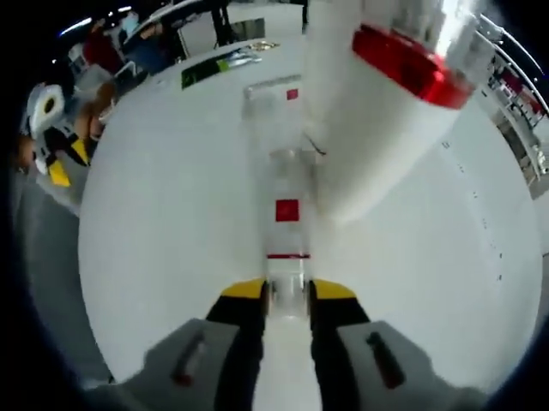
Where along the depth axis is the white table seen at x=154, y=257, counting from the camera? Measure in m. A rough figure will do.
About 0.13 m.

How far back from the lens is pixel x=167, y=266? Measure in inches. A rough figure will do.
About 5 in.

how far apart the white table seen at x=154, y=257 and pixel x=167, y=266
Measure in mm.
About 19 mm.

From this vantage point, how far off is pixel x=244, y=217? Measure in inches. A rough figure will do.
About 6 in.

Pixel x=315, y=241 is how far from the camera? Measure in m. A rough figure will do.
About 0.13 m.

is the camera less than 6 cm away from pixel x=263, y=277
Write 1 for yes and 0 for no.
0

